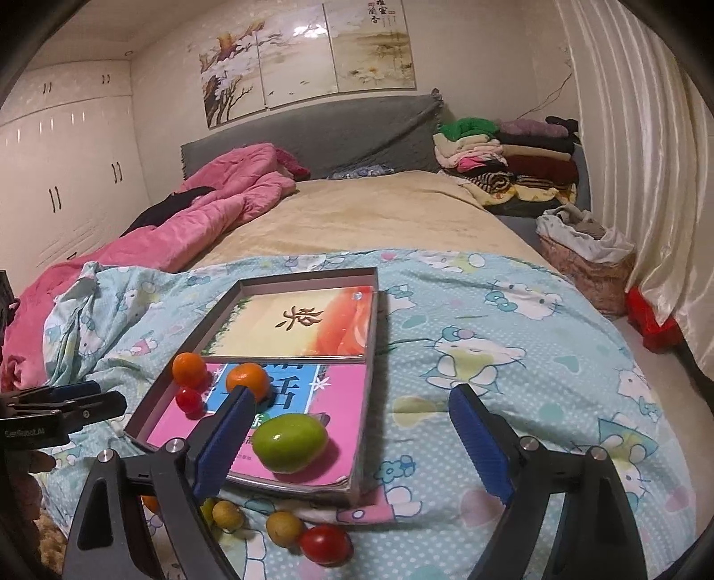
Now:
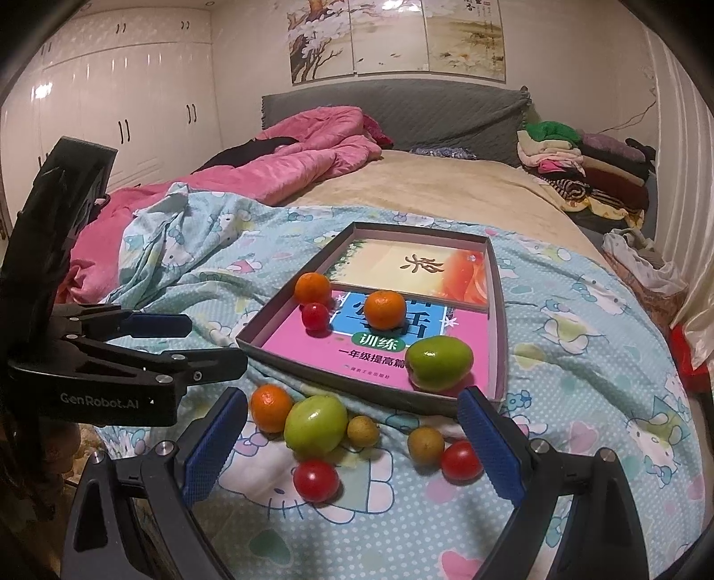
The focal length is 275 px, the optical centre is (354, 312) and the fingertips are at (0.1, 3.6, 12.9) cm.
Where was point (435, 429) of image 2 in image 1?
[292, 513]
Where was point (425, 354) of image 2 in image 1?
[272, 436]
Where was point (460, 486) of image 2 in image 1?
[329, 568]
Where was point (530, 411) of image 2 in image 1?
[413, 479]
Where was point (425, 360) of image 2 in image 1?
[266, 447]
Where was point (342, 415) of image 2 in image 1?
[206, 502]
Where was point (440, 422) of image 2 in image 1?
[296, 506]
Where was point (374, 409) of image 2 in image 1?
[233, 495]
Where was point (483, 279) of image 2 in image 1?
[366, 321]
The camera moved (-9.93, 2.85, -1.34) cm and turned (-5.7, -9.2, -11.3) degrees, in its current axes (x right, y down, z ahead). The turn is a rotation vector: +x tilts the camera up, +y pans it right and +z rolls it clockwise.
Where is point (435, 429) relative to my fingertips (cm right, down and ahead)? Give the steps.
Same point in image 1: (292, 513)
Lens distortion: too large to triangulate
Estimated depth ≈ 17.4 cm
Right of the camera ≈ 5.7 cm
Down from the camera ≈ 8.2 cm
From the fingertips = (right, down, depth) − fingertips = (5.7, 8.2, 17.4) − (0.1, 3.6, 12.9) = (5.6, 4.6, 4.5) cm
Would closing now pinch that exact spot? no
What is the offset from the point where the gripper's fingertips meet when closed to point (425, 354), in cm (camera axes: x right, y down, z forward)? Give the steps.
Same point in image 1: (272, 436)
Lens distortion: too large to triangulate
Estimated depth ≈ 19.4 cm
Right of the camera ≈ 5.2 cm
Down from the camera ≈ 3.0 cm
From the fingertips = (right, down, depth) − fingertips = (5.2, 3.0, 19.4) − (0.1, 3.6, 12.9) = (5.1, -0.6, 6.5) cm
Would closing now pinch that exact spot? no
